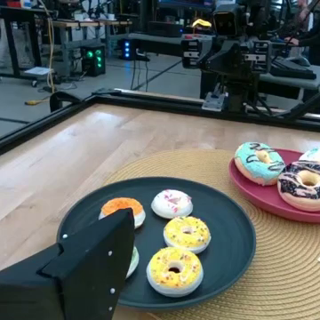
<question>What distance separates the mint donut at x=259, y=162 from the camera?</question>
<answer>~432 mm</answer>
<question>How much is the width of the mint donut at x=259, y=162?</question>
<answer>~75 mm</answer>
